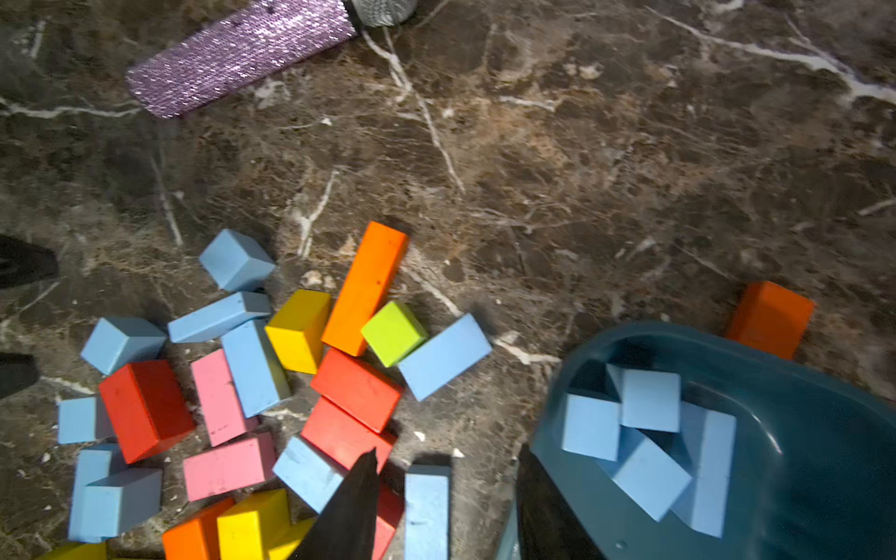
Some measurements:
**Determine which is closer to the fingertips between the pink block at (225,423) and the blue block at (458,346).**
blue block

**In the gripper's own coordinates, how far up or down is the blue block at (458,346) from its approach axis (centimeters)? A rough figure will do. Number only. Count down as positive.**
4

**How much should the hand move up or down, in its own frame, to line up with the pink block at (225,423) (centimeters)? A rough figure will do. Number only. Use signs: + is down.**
9

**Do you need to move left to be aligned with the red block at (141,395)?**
yes

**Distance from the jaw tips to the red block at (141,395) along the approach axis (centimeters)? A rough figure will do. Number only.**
10

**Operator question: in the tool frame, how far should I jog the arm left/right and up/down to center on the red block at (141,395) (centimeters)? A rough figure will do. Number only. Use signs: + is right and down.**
-22, 7

